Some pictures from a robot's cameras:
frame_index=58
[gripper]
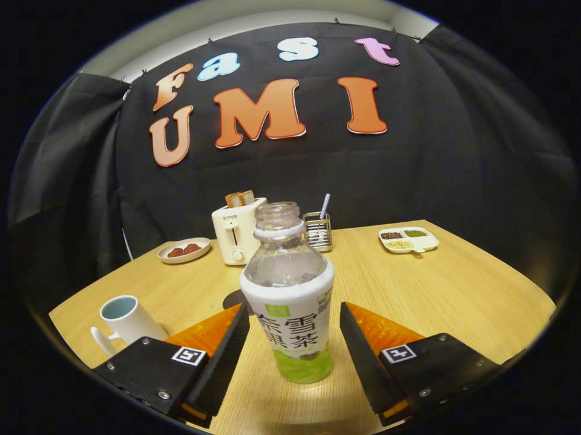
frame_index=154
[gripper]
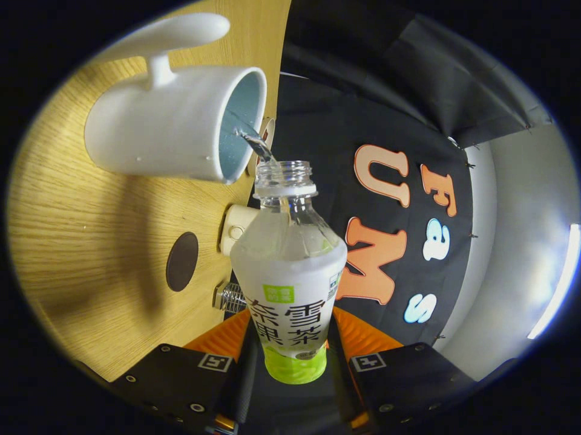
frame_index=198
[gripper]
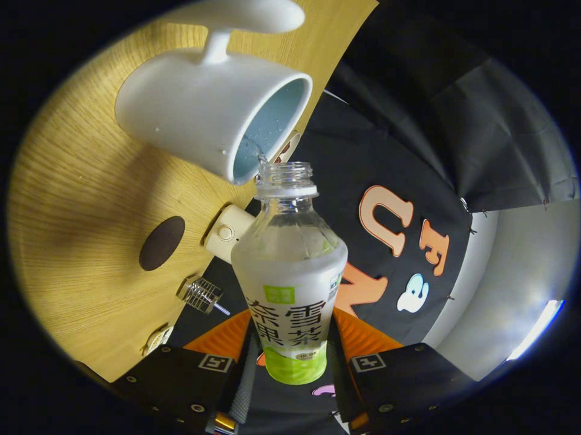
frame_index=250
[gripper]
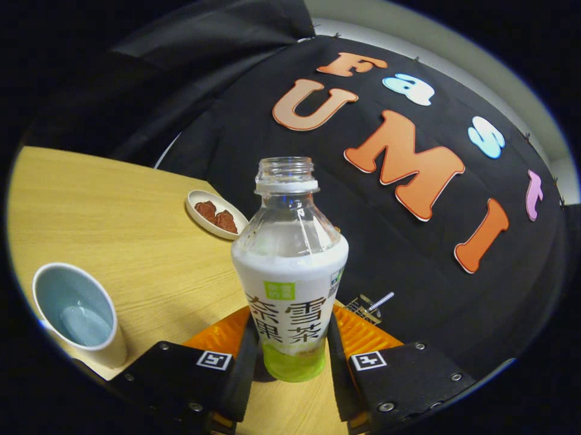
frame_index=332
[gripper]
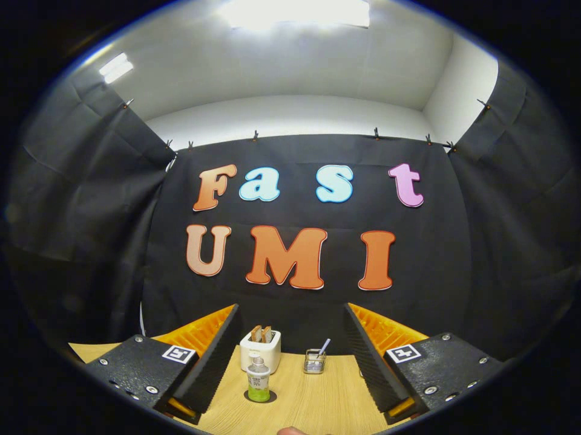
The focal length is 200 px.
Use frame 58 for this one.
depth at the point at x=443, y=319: 16.5 cm
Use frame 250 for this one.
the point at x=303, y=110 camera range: 65.0 cm
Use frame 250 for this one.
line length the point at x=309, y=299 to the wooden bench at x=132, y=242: 31.5 cm
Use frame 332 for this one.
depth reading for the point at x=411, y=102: 185.2 cm
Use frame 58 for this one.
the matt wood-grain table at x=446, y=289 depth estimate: 21.9 cm
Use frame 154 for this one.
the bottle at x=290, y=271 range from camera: 7.9 cm
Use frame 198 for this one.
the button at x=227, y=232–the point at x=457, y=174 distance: 127.4 cm
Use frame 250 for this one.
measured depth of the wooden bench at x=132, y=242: 24.7 cm
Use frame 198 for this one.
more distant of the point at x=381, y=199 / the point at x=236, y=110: the point at x=381, y=199
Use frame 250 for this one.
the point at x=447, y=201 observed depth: 45.3 cm
